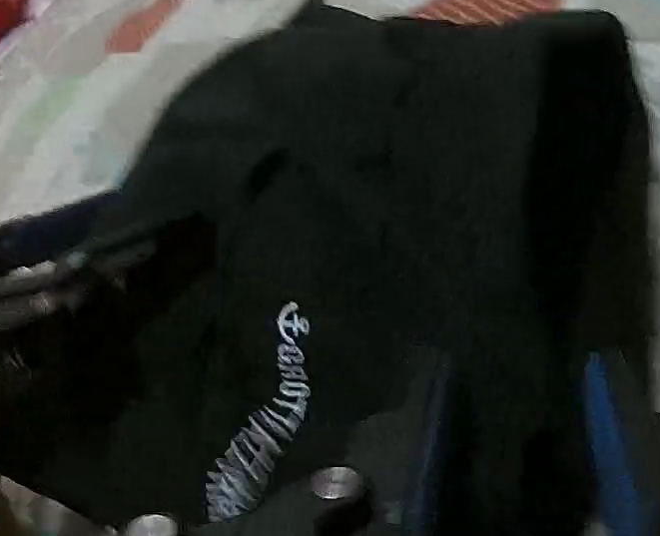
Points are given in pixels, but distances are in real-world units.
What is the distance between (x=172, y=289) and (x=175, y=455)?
0.05 metres

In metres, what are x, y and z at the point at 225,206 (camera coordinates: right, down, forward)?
(-0.033, -0.019, 0.192)

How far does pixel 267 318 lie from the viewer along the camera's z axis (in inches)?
6.54

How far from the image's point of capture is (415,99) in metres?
0.17

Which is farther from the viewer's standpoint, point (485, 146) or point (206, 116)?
point (206, 116)

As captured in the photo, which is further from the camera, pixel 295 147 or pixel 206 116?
pixel 206 116

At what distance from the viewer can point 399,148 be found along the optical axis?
0.548ft

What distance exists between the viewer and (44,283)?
0.15m

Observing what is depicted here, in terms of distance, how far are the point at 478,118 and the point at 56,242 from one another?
17.5 centimetres

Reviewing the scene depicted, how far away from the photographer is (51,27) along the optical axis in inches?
23.42

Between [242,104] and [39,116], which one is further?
[39,116]

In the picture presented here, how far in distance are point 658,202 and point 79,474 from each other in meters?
0.20

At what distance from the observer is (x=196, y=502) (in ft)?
0.52

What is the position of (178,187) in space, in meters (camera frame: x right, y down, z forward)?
(-0.053, -0.026, 0.209)

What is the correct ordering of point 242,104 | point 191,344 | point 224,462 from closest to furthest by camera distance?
point 224,462, point 191,344, point 242,104

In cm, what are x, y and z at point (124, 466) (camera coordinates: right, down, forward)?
(-6.5, 5.9, 17.3)

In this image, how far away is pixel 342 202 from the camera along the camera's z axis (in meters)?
0.17

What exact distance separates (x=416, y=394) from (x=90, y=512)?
132 mm

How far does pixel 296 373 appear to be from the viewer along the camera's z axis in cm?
15.6

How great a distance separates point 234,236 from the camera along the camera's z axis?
0.605 feet

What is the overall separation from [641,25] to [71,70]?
1.498 ft

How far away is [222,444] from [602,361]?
0.10 meters

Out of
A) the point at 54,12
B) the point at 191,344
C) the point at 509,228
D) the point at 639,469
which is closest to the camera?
the point at 639,469
